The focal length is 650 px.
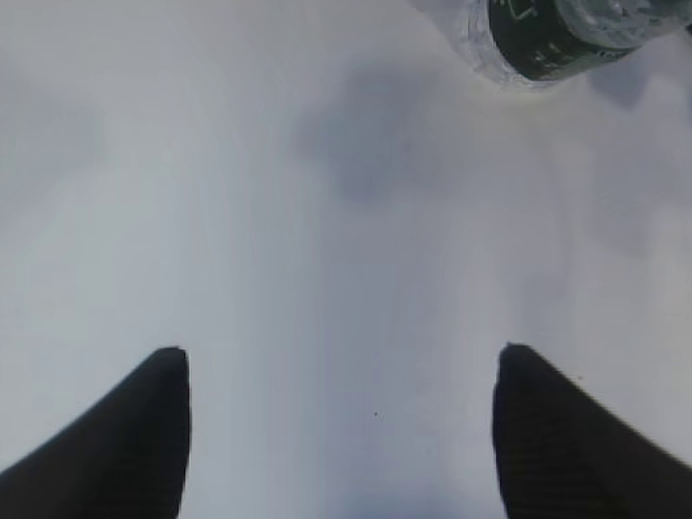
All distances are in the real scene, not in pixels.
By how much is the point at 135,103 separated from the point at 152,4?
0.04 meters

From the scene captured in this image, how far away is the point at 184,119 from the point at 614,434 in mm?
233

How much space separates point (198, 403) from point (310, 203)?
9.8cm

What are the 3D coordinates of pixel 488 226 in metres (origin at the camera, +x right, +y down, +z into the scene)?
(0.066, -0.016, 0.307)

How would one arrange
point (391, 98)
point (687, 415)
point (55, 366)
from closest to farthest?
1. point (55, 366)
2. point (391, 98)
3. point (687, 415)

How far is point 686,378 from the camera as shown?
1.074ft

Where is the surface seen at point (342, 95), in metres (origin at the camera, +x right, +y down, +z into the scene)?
(-0.002, -0.074, 0.293)

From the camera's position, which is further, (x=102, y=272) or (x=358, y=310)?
(x=358, y=310)

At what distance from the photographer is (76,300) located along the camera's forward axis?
0.27 m

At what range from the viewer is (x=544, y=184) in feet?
1.03

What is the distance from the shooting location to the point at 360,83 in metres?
0.29

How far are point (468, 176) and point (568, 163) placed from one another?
51mm

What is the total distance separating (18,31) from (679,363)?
335mm

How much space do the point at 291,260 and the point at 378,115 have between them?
7.7cm

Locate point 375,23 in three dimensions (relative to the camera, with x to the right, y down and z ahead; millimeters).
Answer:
(13, -108, 296)

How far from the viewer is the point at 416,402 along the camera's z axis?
0.982 ft

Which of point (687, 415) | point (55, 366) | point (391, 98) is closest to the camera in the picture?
point (55, 366)

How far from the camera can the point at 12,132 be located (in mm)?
266

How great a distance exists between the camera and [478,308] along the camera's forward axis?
0.30 m

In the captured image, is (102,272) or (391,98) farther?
(391,98)

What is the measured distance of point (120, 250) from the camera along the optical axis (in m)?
0.28

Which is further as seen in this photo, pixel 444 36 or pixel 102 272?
pixel 444 36

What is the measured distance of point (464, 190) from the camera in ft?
1.00
